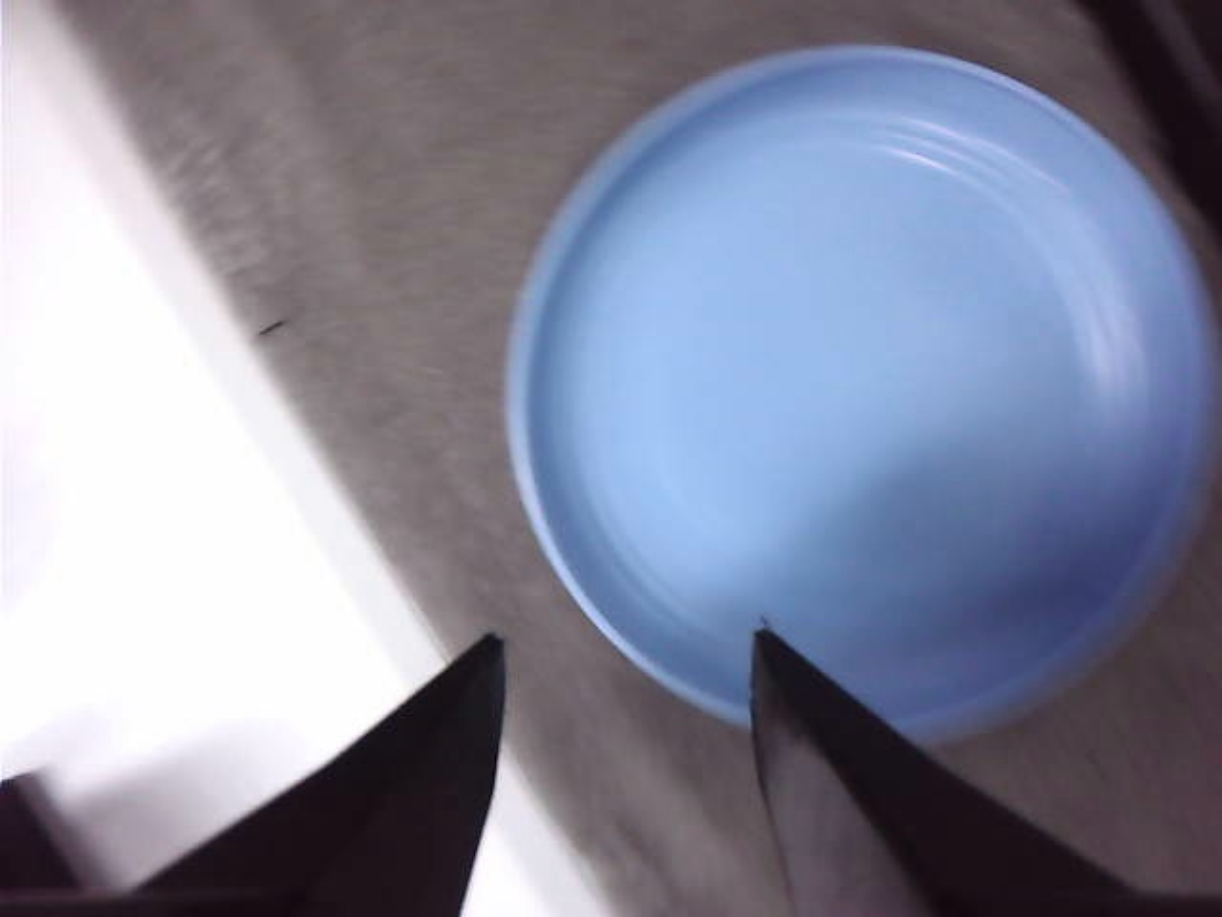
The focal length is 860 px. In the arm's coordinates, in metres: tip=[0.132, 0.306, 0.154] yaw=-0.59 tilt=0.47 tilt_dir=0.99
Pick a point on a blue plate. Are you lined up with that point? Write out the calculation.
Blue plate: pixel (863, 352)
Going straight down, the gripper lands at: (627, 598)
Gap right in the picture ~ 0.071 m
Gap up in the picture ~ 0.074 m
Picture right, in the arm's axes = (cos(yaw), sin(yaw)) = (cos(-0.59), sin(-0.59)) = (0.831, -0.556)
Picture up, in the arm's axes = (-sin(yaw), cos(yaw)) = (0.556, 0.831)
Move = gap right * picture right + gap up * picture up = 0.071 * (0.831, -0.556) + 0.074 * (0.556, 0.831) = (0.100, 0.022) m
Target = tip + move = (0.132, 0.306) + (0.100, 0.022) = (0.232, 0.328) m
Distance to move = sqrt(0.100**2 + 0.022**2) = 0.102 m
Lined up (within 0.02 m)? 0.102 >= 0.02, so no
